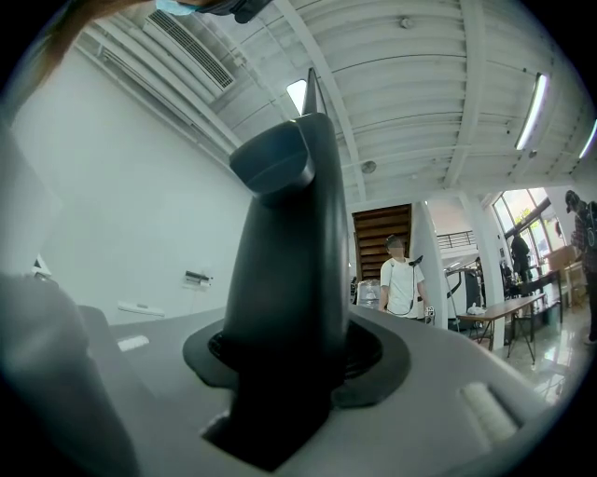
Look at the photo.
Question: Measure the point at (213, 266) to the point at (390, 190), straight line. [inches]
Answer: Straight line: 111.8 inches.

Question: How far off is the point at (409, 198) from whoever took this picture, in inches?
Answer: The camera is 77.2 inches from the point at (409, 198).

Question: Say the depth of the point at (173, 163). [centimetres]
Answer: Looks like 112.2 centimetres.

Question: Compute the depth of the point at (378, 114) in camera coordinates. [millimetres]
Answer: It's about 1118 millimetres away.

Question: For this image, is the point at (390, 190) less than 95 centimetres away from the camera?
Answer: No.

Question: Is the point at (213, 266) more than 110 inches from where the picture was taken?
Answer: No.

